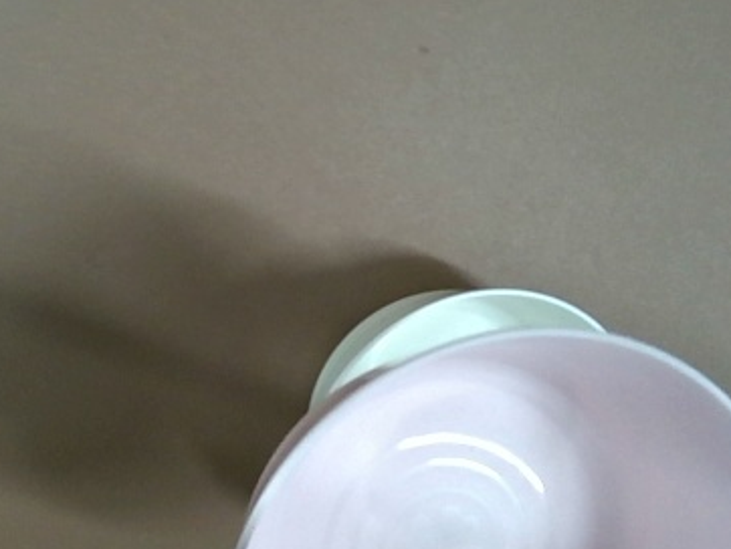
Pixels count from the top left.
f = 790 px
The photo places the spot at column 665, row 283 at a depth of 31.5 cm.
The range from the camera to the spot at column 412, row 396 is 18.6 cm.
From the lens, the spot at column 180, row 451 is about 27.5 cm away.
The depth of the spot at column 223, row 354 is 27.2 cm.
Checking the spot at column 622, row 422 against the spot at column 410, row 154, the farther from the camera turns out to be the spot at column 410, row 154.
